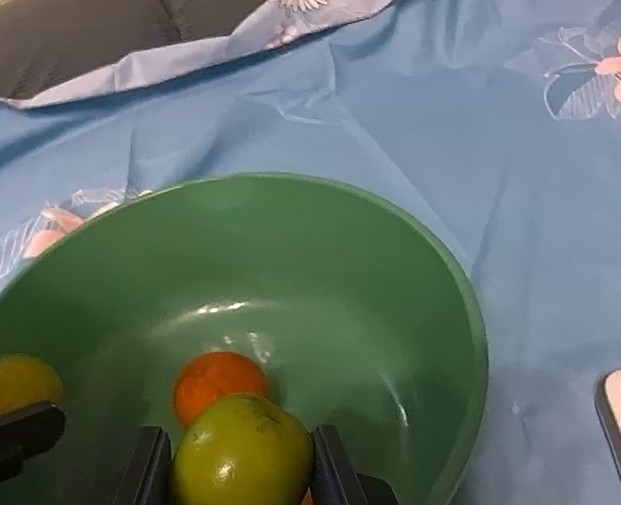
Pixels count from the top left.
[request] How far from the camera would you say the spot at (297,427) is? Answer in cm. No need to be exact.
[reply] I'd estimate 10 centimetres.
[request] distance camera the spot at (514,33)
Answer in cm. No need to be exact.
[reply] It's roughly 50 centimetres from the lens.
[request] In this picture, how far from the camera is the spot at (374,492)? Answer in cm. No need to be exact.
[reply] Approximately 9 centimetres.
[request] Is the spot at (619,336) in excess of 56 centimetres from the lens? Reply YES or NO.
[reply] NO.
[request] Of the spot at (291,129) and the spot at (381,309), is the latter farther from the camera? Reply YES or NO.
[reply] NO.
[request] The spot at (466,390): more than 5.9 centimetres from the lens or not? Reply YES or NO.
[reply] YES.
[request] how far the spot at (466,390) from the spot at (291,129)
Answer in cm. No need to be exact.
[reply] About 34 centimetres, straight-line.
